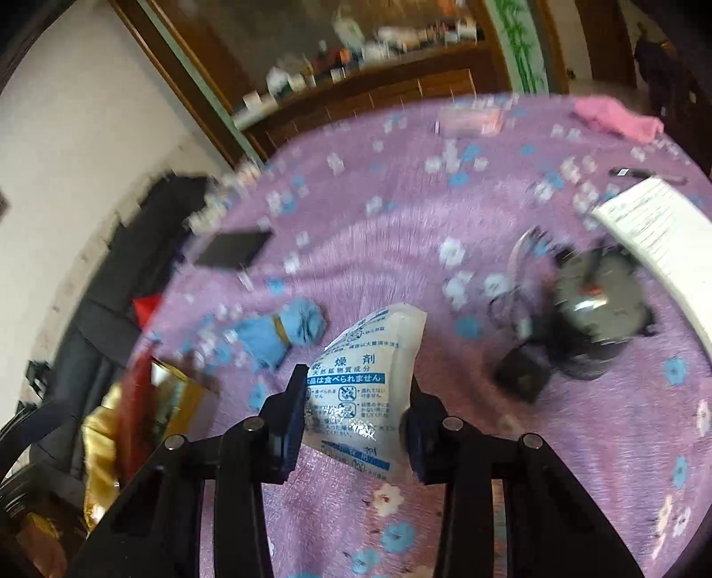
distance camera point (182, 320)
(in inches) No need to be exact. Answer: about 13 in
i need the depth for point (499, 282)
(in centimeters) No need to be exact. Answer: about 18 cm
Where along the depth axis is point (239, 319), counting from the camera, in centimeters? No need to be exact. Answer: about 28 cm
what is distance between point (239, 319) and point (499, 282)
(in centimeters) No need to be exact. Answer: about 25 cm
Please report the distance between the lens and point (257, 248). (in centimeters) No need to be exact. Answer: about 34 cm
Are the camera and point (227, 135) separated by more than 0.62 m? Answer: yes
